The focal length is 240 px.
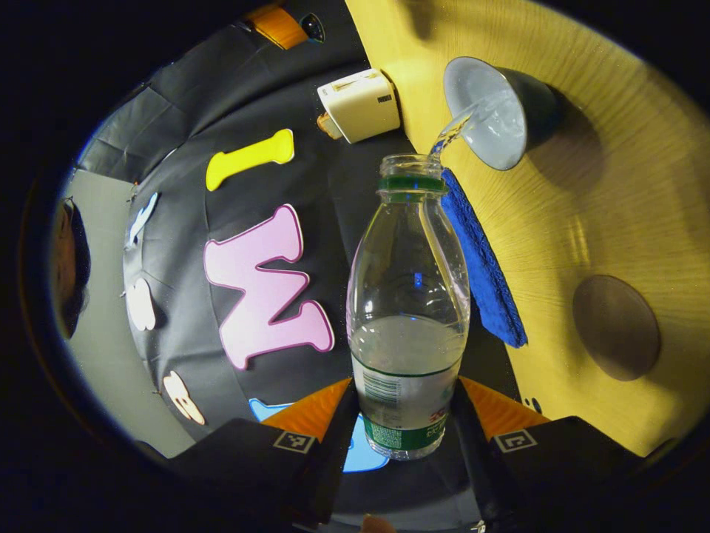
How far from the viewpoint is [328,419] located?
0.305 feet

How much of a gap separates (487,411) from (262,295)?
1.557 ft

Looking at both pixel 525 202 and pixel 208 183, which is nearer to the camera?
pixel 525 202

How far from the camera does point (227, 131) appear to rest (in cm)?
60.3

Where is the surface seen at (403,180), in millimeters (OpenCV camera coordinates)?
(19, -40, 90)

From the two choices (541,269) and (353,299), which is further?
(541,269)

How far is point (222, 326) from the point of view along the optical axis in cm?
49.5

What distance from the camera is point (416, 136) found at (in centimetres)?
45.0

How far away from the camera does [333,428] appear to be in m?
0.09

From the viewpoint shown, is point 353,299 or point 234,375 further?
point 234,375

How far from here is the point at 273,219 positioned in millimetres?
504

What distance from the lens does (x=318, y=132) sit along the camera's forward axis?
540mm

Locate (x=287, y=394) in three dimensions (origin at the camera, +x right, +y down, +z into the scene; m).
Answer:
(-0.162, 0.311, 0.433)

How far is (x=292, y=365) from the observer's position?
0.44 m

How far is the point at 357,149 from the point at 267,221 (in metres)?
0.29

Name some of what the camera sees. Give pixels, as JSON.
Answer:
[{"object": "bench", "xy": [650, 192]}, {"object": "open teacup", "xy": [495, 111]}, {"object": "tilted water bottle", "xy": [407, 311]}]

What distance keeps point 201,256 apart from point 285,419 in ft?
2.00

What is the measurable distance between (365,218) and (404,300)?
1.330 ft
